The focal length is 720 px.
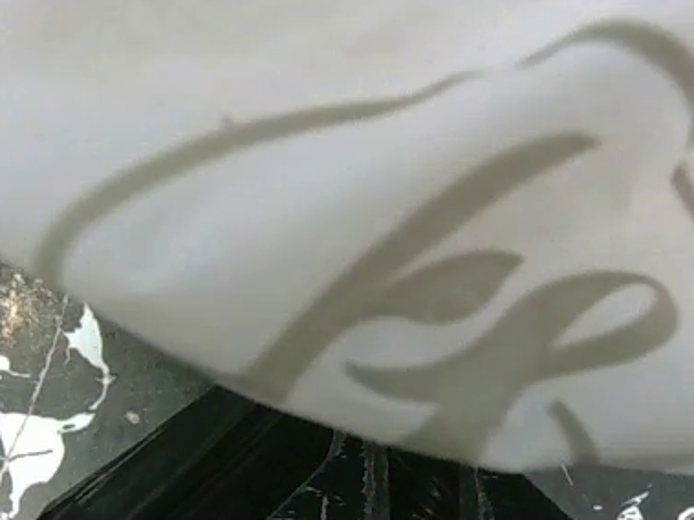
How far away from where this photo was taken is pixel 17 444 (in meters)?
0.15

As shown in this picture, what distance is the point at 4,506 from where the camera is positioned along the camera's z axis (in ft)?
0.49

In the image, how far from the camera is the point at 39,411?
0.14 m

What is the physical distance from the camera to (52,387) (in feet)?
0.46

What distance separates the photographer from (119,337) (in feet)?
0.45

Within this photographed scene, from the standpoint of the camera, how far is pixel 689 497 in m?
0.15

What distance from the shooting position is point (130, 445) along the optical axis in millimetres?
145
